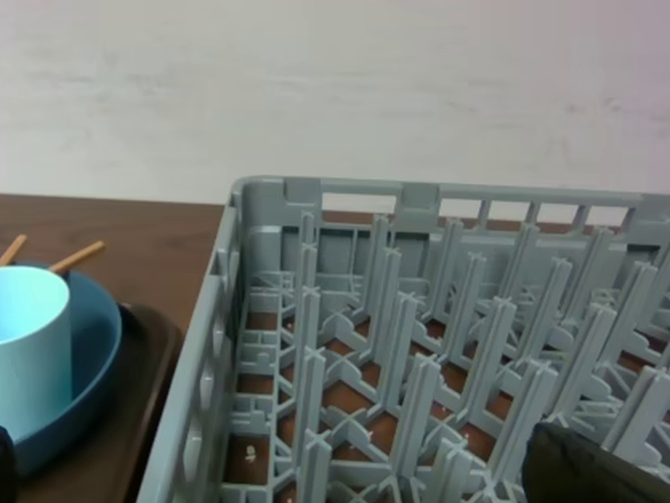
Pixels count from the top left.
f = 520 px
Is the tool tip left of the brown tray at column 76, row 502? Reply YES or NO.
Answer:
NO
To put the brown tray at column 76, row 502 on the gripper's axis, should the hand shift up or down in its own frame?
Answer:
Down
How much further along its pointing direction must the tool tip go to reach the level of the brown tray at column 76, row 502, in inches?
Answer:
Approximately 5.0 inches
